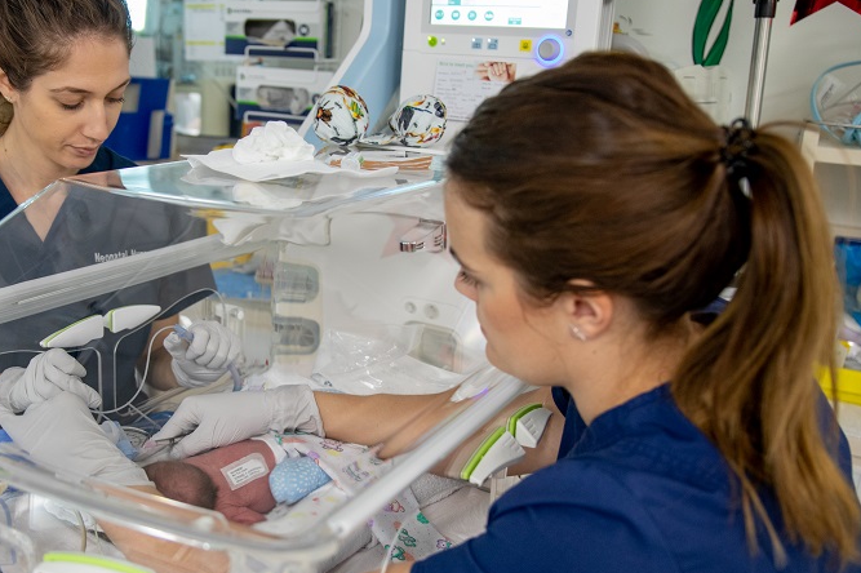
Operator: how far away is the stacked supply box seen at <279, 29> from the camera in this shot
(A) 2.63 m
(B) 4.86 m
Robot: A
